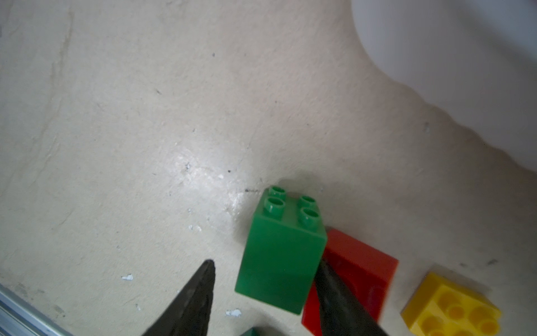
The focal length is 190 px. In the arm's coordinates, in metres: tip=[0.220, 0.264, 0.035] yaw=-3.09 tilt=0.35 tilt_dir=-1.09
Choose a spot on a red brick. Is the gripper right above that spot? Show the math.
Red brick: pixel (357, 270)
Spot straight below the gripper: (263, 273)
Error right in the picture: about 0.043 m
Error up in the picture: about 0.008 m
Picture right, in the arm's axes = (cos(yaw), sin(yaw)) = (cos(-3.09), sin(-3.09)) = (-0.999, -0.052)
Picture up, in the arm's axes = (-sin(yaw), cos(yaw)) = (0.052, -0.999)
Move = error right * picture right + error up * picture up = 0.043 * (-0.999, -0.052) + 0.008 * (0.052, -0.999) = (-0.043, -0.010) m
Goal = tip + move = (0.220, 0.264) + (-0.043, -0.010) = (0.177, 0.254) m
Distance to move = sqrt((-0.043)^2 + (-0.010)^2) = 0.044 m
Lined up (within 0.02 m)? 0.044 >= 0.02, so no
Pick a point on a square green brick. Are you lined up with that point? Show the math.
Square green brick: pixel (280, 252)
Spot straight below the gripper: (263, 273)
Error right in the picture: about 0.009 m
Error up in the picture: about 0.017 m
Picture right, in the arm's axes = (cos(yaw), sin(yaw)) = (cos(-3.09), sin(-3.09)) = (-0.999, -0.052)
Picture up, in the arm's axes = (-sin(yaw), cos(yaw)) = (0.052, -0.999)
Move = error right * picture right + error up * picture up = 0.009 * (-0.999, -0.052) + 0.017 * (0.052, -0.999) = (-0.008, -0.017) m
Goal = tip + move = (0.220, 0.264) + (-0.008, -0.017) = (0.212, 0.247) m
Distance to move = sqrt((-0.008)^2 + (-0.017)^2) = 0.019 m
Lined up (within 0.02 m)? 0.019 < 0.02, so yes
